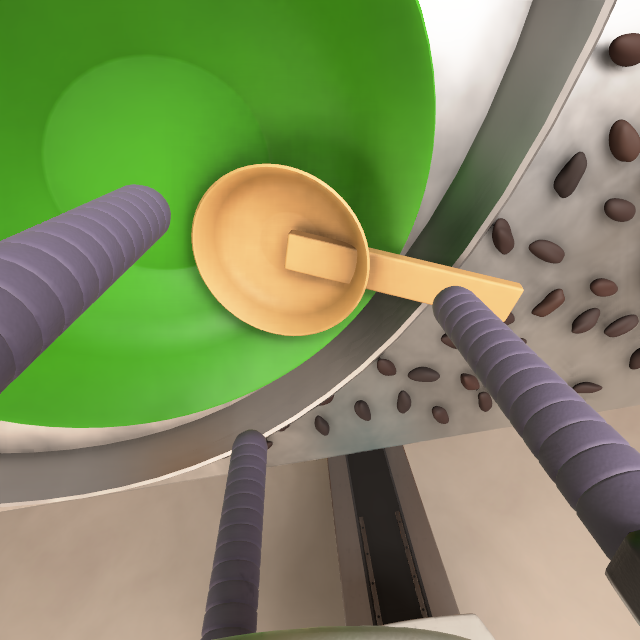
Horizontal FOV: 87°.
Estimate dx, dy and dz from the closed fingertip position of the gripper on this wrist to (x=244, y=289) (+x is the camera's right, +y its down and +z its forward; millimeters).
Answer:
(-46, -28, 121)

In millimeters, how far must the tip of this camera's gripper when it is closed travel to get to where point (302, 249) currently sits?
105

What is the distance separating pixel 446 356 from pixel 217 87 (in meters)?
0.31

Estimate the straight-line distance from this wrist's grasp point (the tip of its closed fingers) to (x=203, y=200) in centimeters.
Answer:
11.6

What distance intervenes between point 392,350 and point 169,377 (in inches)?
8.48

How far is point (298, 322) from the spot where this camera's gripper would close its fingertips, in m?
0.12

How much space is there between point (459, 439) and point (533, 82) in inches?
55.15

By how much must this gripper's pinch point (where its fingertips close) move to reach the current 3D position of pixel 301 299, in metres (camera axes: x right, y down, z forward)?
(-0.002, -0.020, 0.123)

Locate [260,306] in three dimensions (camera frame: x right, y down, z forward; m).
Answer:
(-0.047, -0.011, 0.263)

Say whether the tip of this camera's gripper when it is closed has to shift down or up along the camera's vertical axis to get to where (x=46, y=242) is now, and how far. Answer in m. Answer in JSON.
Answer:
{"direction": "up", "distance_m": 0.017}

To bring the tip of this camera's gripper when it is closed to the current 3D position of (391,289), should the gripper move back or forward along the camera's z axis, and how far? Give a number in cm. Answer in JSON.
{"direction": "forward", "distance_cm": 9.5}

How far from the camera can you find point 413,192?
20.6 centimetres

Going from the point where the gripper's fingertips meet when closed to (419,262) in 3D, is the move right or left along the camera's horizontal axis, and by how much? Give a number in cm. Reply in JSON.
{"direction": "right", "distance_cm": 7.9}

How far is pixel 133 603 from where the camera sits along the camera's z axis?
107.2 centimetres

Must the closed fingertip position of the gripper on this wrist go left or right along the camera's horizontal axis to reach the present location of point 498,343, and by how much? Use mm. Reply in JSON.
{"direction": "right", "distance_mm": 65}

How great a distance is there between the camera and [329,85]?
188 mm

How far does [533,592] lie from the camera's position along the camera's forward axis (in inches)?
37.15

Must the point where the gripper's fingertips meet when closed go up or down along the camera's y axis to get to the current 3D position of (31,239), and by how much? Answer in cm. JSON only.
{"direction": "up", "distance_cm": 1.7}

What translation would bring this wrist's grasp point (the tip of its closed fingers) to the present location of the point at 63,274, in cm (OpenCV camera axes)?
(-3.0, -1.1, -8.4)

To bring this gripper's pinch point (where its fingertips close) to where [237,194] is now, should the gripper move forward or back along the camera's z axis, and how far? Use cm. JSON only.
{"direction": "forward", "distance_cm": 8.1}
